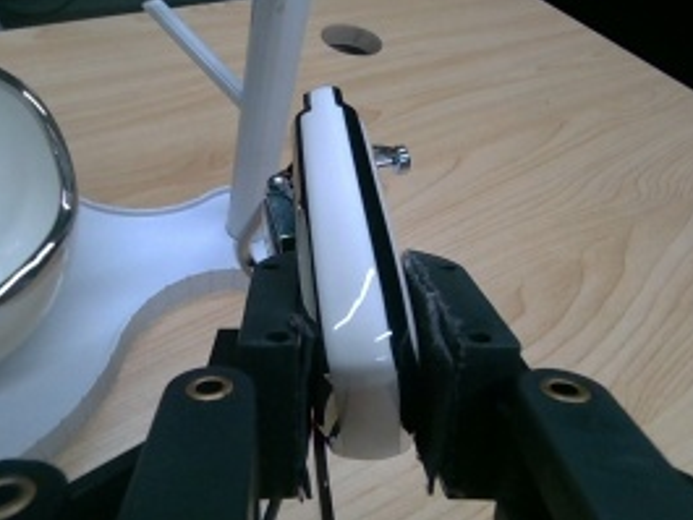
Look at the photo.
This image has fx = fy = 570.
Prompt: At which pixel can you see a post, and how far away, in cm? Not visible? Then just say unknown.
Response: (x=278, y=77), 20.5 centimeters

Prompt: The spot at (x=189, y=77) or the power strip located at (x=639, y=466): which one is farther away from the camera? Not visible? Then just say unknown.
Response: unknown

